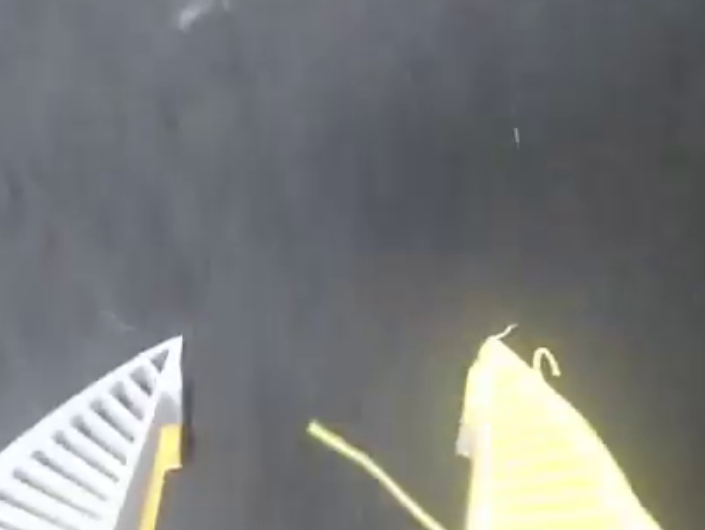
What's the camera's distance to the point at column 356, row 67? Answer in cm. 15.7 centimetres
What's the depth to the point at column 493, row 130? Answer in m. 0.163 metres
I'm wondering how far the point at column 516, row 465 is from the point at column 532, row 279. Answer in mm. 77 millimetres
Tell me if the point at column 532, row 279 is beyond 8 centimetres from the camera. yes
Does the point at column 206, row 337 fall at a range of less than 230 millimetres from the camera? yes
